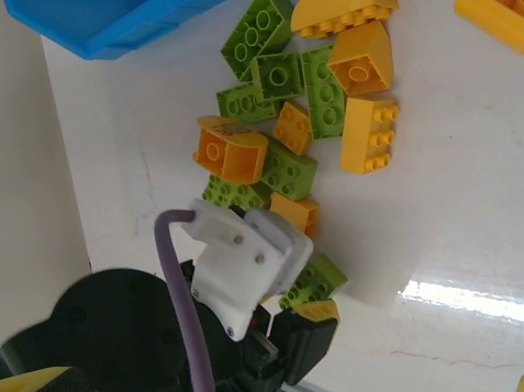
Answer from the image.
Suppose a pointer is wrongly resting on the orange-yellow brick at pixel [369, 133] instead of the orange lego at pixel [231, 152]. To fix it, should it slide left or right in the picture?
Answer:
Left
Copying the photo's arrangement of the lime green brick at pixel [321, 278] and the orange lego at pixel [231, 152] onto a shelf, which side would the orange lego at pixel [231, 152] occupy, left or right?
Answer:
Left
If this photo were rotated 180 degrees, which would then sit nearer the top edge, the lime green brick at pixel [321, 278] or the orange lego at pixel [231, 152]?
Answer:
The lime green brick
Which of the lime green brick at pixel [321, 278] or the orange-yellow brick at pixel [369, 133] has the larger y coordinate if y increases downward in the image?
Answer:
The lime green brick
Should someone who says the orange-yellow brick at pixel [369, 133] appears left of the gripper in the wrist camera view be corrected?
Answer:
Yes
